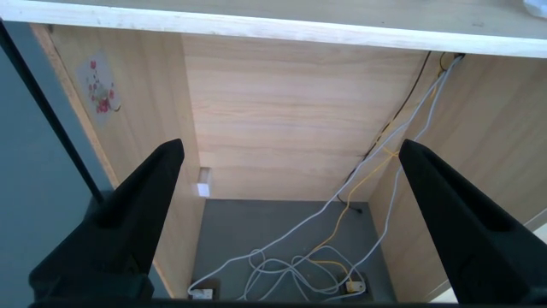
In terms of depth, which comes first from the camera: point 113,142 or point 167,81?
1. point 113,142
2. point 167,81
1.
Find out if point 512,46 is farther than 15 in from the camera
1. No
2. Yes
1.
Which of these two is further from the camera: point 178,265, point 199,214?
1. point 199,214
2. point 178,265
1.
